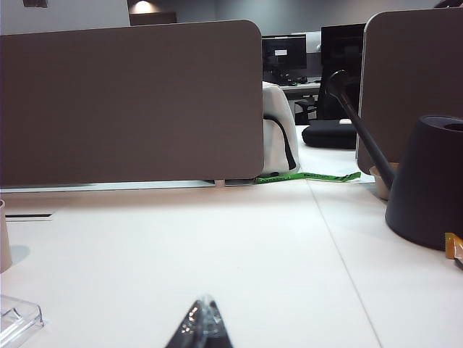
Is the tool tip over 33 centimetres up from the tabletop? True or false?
False

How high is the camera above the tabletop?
It's 26.0 centimetres up.

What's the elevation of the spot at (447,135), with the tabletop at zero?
It's 15.9 centimetres up.

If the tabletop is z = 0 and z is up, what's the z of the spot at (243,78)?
Its height is 23.4 centimetres.

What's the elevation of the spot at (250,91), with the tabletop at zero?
Its height is 20.9 centimetres.

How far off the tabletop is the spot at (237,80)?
It's 23.1 centimetres up.

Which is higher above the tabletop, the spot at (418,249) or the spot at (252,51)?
The spot at (252,51) is higher.

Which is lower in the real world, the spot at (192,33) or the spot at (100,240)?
It's the spot at (100,240).

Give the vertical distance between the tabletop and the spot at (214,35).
It's 31.7 centimetres up.

